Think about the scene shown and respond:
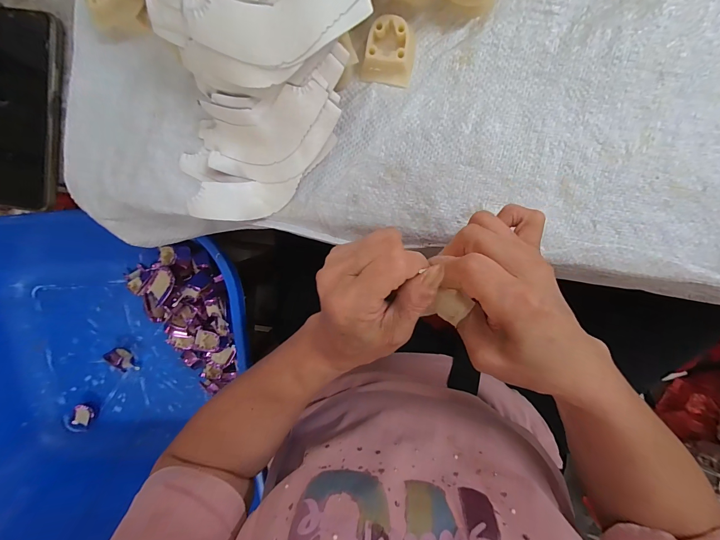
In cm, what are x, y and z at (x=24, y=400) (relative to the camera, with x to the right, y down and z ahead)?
(-61.5, 24.0, 59.7)

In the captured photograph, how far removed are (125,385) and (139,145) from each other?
1.713ft

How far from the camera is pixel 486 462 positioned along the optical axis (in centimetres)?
24.9

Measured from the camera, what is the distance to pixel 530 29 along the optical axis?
0.237 metres

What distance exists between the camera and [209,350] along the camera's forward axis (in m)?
0.511

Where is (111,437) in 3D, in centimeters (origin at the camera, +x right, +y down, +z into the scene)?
(-48.7, 32.7, 63.6)

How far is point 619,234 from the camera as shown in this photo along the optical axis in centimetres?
24.8

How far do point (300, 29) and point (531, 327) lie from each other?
0.698 feet

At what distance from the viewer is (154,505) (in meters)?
0.225

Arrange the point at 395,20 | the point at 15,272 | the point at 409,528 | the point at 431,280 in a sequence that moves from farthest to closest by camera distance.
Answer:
the point at 15,272, the point at 395,20, the point at 409,528, the point at 431,280

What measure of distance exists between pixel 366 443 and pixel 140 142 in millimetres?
313

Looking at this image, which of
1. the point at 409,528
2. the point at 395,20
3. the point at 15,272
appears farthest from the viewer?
the point at 15,272

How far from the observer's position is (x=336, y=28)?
7.40 inches

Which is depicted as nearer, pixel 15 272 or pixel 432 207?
pixel 432 207

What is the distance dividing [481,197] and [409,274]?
11.8cm

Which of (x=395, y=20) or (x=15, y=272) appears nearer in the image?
(x=395, y=20)

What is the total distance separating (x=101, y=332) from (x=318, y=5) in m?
0.660

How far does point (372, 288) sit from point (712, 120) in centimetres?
27.5

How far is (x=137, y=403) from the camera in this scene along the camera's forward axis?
62.3cm

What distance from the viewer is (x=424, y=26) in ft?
0.806

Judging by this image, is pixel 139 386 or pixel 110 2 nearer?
pixel 110 2

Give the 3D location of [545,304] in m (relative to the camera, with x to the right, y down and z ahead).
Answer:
(0.096, 0.018, 0.168)

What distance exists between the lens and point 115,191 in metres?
0.283
